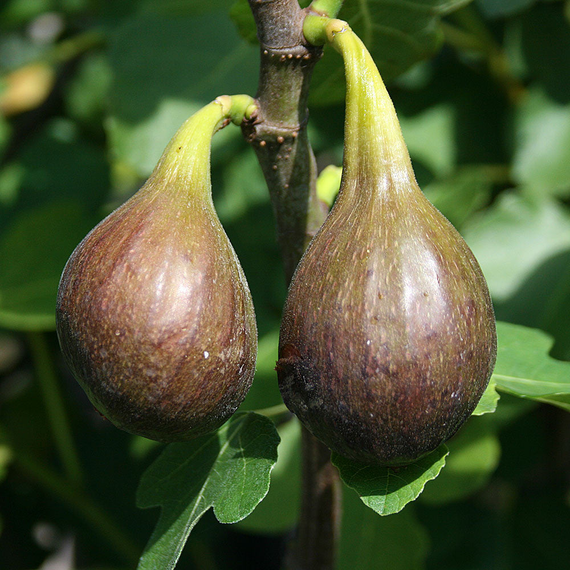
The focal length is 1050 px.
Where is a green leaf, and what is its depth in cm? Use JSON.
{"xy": [390, 480], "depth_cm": 23.9}
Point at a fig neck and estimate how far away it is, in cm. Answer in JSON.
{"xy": [368, 124], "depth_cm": 22.3}
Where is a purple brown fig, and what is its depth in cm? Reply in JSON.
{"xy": [382, 301], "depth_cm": 21.4}
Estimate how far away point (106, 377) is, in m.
0.223
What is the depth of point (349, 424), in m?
0.221
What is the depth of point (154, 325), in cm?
21.9
